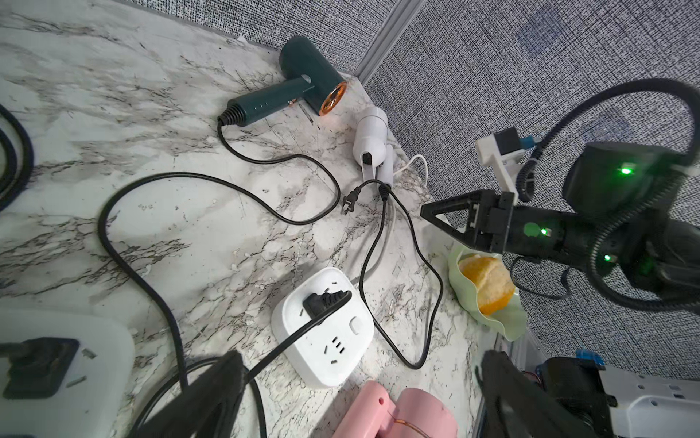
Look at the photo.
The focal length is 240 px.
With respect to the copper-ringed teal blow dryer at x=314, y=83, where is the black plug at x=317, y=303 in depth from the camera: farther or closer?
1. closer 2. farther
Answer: 1.
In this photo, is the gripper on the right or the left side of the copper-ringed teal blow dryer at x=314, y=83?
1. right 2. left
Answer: 1.
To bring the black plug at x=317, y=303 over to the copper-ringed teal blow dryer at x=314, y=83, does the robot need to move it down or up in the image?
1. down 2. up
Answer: 2.
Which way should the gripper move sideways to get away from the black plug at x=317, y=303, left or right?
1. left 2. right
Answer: 2.
